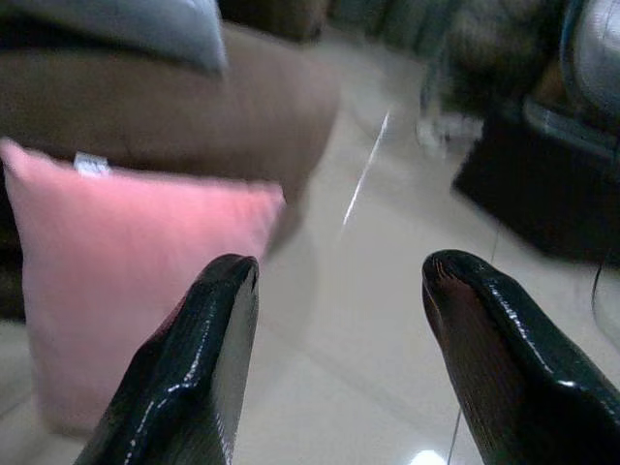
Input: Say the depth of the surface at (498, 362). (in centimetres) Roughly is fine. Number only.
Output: 7
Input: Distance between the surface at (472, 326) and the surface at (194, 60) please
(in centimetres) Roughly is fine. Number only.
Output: 55
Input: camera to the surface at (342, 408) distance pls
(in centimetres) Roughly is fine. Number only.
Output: 66
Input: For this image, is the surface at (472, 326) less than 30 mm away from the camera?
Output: no
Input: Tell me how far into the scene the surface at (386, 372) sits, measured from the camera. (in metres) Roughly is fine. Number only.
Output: 0.74
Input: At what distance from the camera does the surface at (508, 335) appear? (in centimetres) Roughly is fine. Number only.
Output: 7
